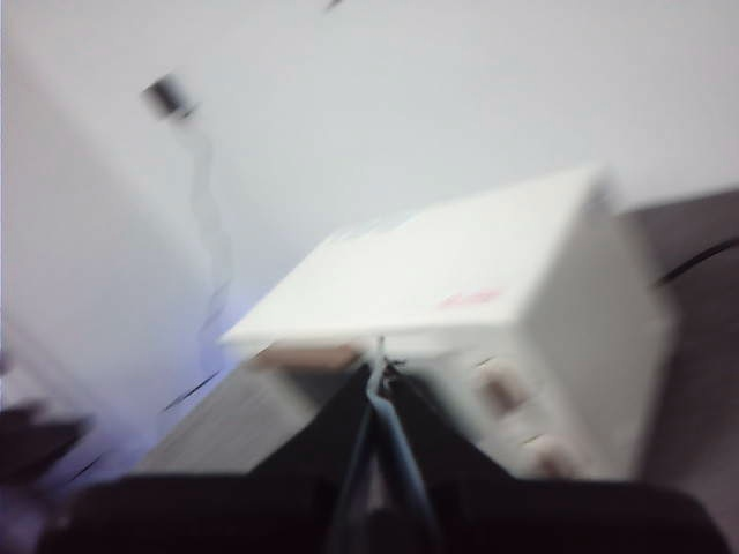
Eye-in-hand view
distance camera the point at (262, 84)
Maybe 869 millimeters.
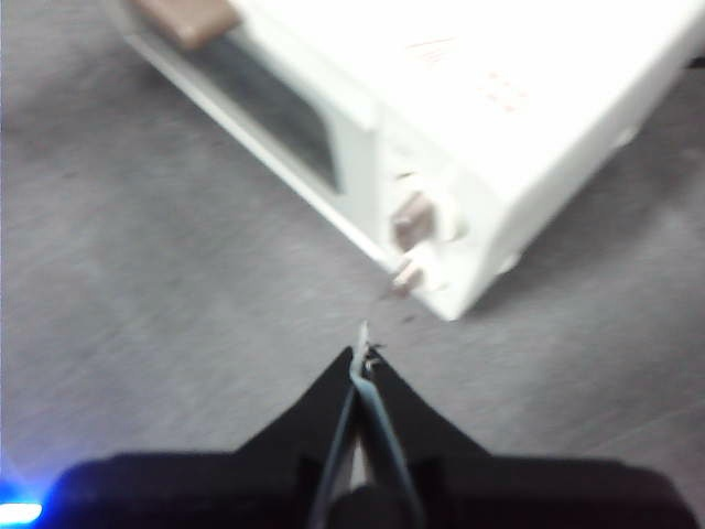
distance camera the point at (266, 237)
Maybe 380 millimeters.
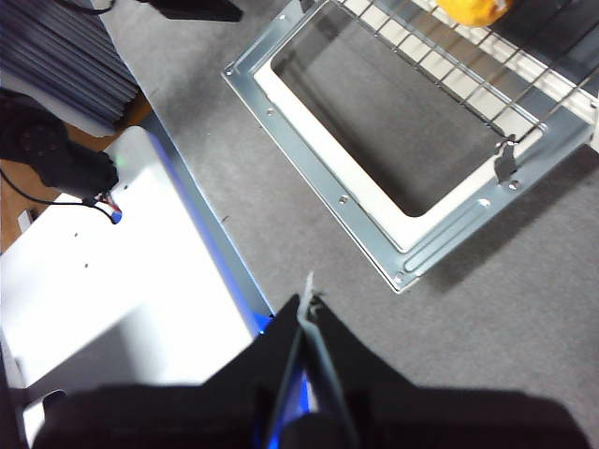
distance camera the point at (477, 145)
Maybe 339 millimeters.
